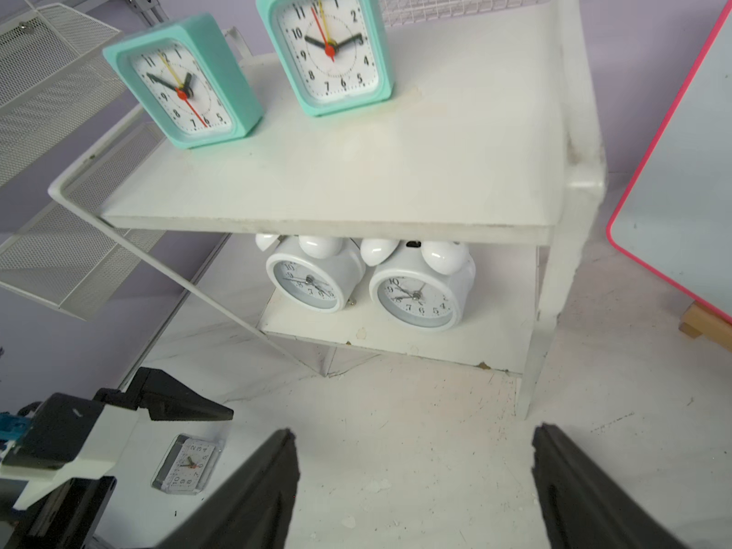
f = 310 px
Suppose you tipped the photo onto its side so its top edge faced right. Which of the round white twin-bell alarm clock at (315, 267) or the mint green square clock at (175, 63) would sit nearer the left edge? -> The round white twin-bell alarm clock.
Tap the mint green square clock at (175, 63) on its side nearest the round white twin-bell alarm clock at (315, 267). Does it scoot right or left as the camera sees it? -> Left.
If you walked around to the far side and faced the camera, would the round white twin-bell alarm clock at (315, 267) be on your right or left relative to the mint green square clock at (175, 63)? -> Left.
Scanning sideways across the image, starting from which edge, left or right, would the wooden stand at (699, 321) turn up later? -> Left.
Suppose you tipped the photo onto its side so its top edge faced right. Which of the mint green square clock at (175, 63) or the round white twin-bell alarm clock at (315, 267) would sit nearer the right edge? -> The mint green square clock.
